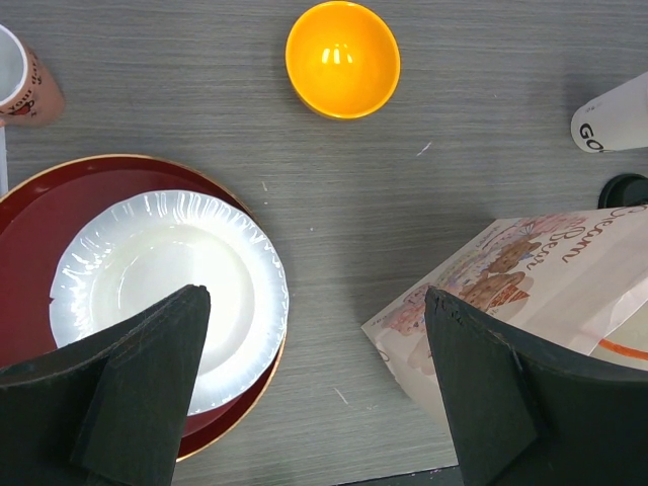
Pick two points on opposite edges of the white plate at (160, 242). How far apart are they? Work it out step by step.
Real size ≈ 20.7 cm
Opposite edges: (73, 239), (278, 345)
Apparent size = √((278 − 73)² + (345 − 239)²) = 231 px
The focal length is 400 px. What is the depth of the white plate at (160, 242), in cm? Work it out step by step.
Depth = focal length × real size / apparent size = 400 × 20.7 / 231 = 35.8 cm
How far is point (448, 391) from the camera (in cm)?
12.2
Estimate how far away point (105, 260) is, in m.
0.360
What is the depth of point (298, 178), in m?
0.428
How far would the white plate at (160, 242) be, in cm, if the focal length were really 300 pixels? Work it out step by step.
Depth = focal length × real size / apparent size = 300 × 20.7 / 231 = 26.9 cm
